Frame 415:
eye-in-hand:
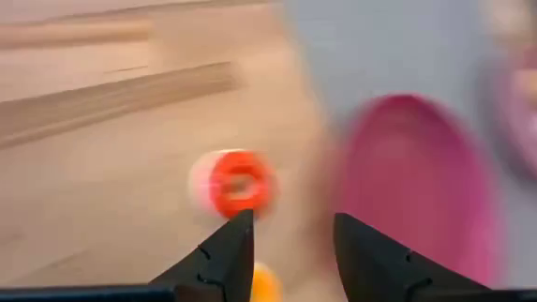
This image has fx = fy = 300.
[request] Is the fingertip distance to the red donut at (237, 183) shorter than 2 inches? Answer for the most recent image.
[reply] nope
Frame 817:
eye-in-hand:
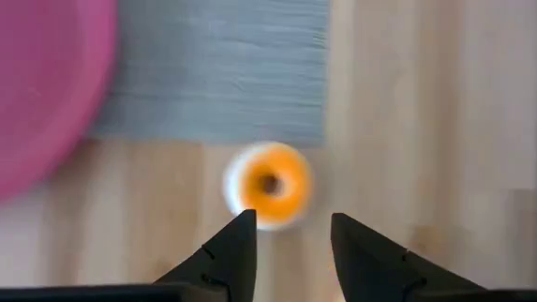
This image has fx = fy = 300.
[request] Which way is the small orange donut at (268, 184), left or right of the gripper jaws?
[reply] Left!
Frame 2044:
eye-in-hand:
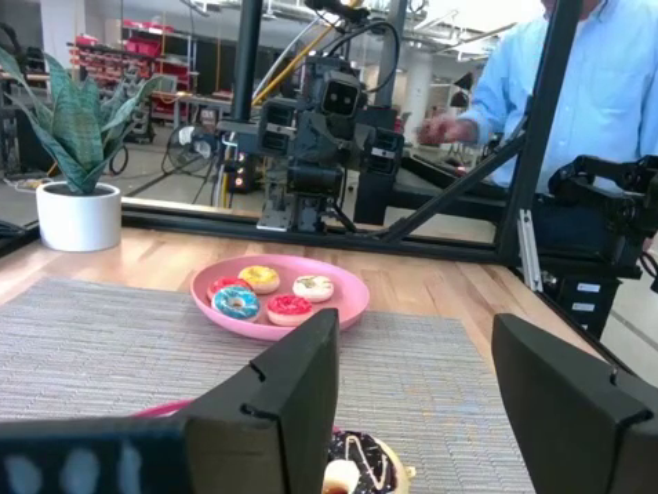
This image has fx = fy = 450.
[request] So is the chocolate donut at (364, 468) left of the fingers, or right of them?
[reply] That's left.
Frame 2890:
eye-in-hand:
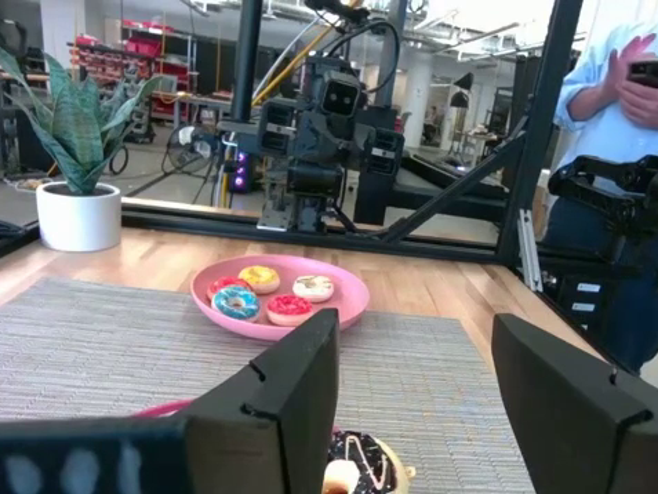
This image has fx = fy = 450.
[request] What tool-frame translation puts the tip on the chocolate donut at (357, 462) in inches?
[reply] Go 0.9 inches left, 5.3 inches down and 3.6 inches forward.
